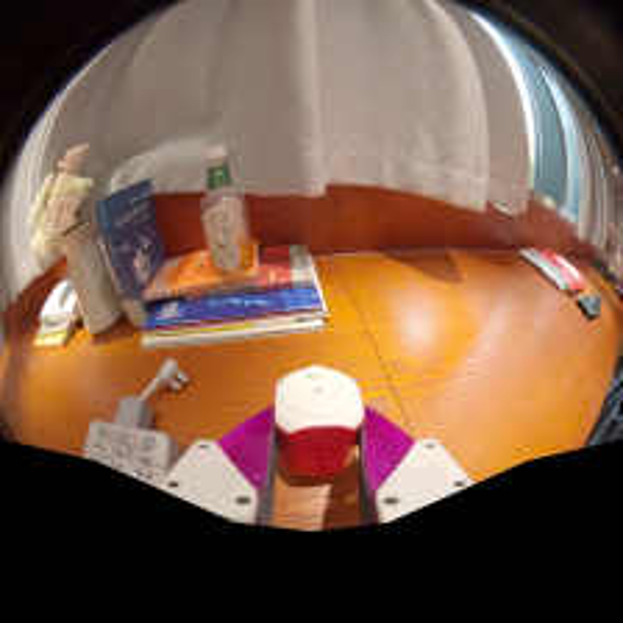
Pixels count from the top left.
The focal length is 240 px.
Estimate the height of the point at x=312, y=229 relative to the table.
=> 6.4 centimetres
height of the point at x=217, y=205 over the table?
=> 17.1 centimetres
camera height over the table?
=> 23.6 centimetres
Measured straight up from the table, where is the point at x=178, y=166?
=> 24.4 centimetres
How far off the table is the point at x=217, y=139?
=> 27.9 centimetres
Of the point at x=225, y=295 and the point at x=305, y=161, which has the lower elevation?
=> the point at x=225, y=295
